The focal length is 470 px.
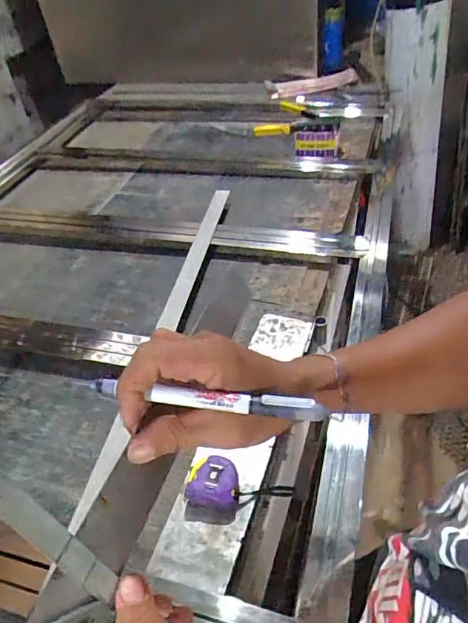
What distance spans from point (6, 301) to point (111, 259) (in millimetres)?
258

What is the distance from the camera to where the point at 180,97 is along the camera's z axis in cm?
179.1

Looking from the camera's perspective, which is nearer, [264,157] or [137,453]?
[137,453]

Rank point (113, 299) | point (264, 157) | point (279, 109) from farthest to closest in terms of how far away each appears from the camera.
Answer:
point (279, 109), point (264, 157), point (113, 299)

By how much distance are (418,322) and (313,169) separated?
3.358ft

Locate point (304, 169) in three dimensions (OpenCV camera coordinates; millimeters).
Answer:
(202, -406, 1346)

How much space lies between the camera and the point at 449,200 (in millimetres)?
2126

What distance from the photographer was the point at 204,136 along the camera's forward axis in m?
1.611

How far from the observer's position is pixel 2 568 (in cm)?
62.2

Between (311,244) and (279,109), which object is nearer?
(311,244)

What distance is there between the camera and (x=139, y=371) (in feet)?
0.919

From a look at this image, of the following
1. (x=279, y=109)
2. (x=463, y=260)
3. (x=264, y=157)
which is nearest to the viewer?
(x=264, y=157)

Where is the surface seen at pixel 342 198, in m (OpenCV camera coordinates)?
(0.287, -0.299, 1.245)

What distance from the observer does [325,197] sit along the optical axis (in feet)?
4.121

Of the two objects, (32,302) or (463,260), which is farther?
(463,260)

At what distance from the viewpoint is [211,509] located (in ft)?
2.201

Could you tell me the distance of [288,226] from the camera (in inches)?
45.24

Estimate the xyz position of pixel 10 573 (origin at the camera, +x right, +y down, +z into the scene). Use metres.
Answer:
(-0.293, 0.343, 0.617)

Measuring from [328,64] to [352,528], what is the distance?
6.032 ft

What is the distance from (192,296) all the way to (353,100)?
1180 mm

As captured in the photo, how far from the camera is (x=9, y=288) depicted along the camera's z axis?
42.83 inches

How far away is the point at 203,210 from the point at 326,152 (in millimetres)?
421

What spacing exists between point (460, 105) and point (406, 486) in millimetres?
1555
